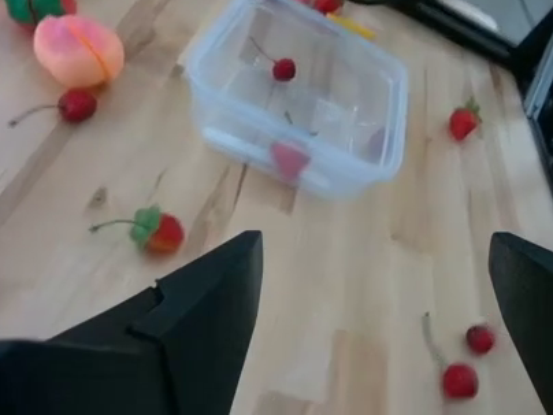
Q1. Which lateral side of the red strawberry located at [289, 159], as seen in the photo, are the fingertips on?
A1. right

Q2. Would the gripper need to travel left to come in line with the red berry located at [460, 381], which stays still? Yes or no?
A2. no

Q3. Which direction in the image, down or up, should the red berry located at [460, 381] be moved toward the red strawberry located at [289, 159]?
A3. up

